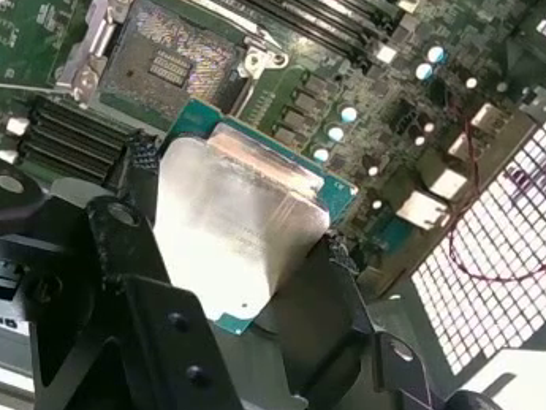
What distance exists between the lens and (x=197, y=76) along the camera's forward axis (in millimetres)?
321

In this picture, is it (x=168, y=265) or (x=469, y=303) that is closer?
(x=168, y=265)

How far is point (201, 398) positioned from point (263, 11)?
10.34 inches

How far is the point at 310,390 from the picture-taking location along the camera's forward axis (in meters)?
0.126

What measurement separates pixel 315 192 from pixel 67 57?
207 millimetres

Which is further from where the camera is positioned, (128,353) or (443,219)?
(443,219)

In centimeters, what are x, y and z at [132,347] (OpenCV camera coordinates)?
(-1.8, 1.8, 7.9)

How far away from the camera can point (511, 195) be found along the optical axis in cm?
31.2

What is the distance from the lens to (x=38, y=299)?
102mm

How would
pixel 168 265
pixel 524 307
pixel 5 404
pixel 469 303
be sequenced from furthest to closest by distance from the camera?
pixel 469 303 → pixel 524 307 → pixel 5 404 → pixel 168 265

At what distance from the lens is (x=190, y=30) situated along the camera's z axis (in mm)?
309

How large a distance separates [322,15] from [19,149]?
6.62 inches

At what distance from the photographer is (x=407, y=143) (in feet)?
1.158

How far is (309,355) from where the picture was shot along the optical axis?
0.134m

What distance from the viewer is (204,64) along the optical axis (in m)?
0.318

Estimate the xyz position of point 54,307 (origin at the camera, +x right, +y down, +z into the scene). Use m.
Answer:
(-0.037, 0.017, 0.102)

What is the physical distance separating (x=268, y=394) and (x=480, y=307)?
106 millimetres

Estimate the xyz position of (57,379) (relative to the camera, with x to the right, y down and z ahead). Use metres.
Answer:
(-0.034, 0.027, 0.094)

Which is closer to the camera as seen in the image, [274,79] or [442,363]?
[442,363]

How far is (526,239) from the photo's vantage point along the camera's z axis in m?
0.290

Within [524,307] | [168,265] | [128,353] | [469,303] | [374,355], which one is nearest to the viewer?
[128,353]
